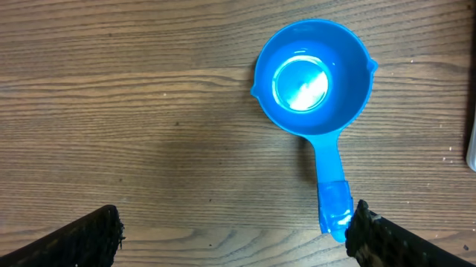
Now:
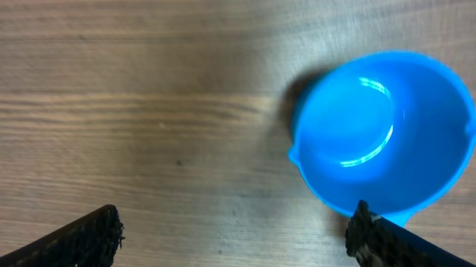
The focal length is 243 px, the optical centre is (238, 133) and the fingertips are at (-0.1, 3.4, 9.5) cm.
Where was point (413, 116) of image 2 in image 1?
[338, 72]
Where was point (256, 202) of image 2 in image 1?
[237, 153]
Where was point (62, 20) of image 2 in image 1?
[98, 24]
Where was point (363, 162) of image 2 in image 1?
[314, 110]
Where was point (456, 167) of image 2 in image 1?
[365, 94]
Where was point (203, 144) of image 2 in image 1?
[195, 107]
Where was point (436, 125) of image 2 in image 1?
[352, 72]
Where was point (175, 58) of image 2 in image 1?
[175, 46]
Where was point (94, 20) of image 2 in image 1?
[120, 23]
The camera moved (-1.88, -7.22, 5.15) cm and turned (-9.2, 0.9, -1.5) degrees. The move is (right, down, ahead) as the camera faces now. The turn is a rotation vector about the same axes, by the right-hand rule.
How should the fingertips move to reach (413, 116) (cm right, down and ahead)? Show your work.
Match in image 1: (338, 72)
Lens distortion: small
Corrected for the turn = (338, 72) rotated by (9.2, -0.9, 1.5) degrees = (341, 32)
Disparity in y = 32 - 116 = -84 px
Pixels from centre = 32 - 133 = -101 px
Depth = (focal length * move down - pixels from centre * move ahead) / disparity = (243 * (-7.22) - (-101) * 5.15) / (-84) = (-1754.46 - (-520.15)) / (-84) = -1234.31 / (-84) = 14.7 cm
Right of the camera = (x - centre x) * depth / focal length = (413 - 238) * 14.7 / 243 = 10.6 cm
Down from the camera = (y - centre y) * depth / focal length = (116 - 133) * 14.7 / 243 = -1.0 cm
Offset = (right, down, depth) - fingertips = (10.6, -1.0, 14.7) - (-0.1, 3.4, 9.5) = (10.7, -4.4, 5.2) cm
If I closed now, would that point be between the fingertips? no
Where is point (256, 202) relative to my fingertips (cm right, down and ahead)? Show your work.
Match in image 1: (237, 153)
Lens distortion: small
Corrected for the turn = (237, 153) rotated by (9.2, -0.9, 1.5) degrees = (233, 114)
Disparity in y = 114 - 202 = -88 px
Pixels from centre = 114 - 133 = -19 px
Depth = (focal length * move down - pixels from centre * move ahead) / disparity = (243 * (-7.22) - (-19) * 5.15) / (-88) = (-1754.46 - (-97.85)) / (-88) = -1656.61 / (-88) = 18.8 cm
Right of the camera = (x - centre x) * depth / focal length = (256 - 238) * 18.8 / 243 = 1.4 cm
Down from the camera = (y - centre y) * depth / focal length = (202 - 133) * 18.8 / 243 = 5.3 cm
Offset = (right, down, depth) - fingertips = (1.4, 5.3, 18.8) - (-0.1, 3.4, 9.5) = (1.5, 1.9, 9.3) cm
If I closed now, would that point be between the fingertips? no
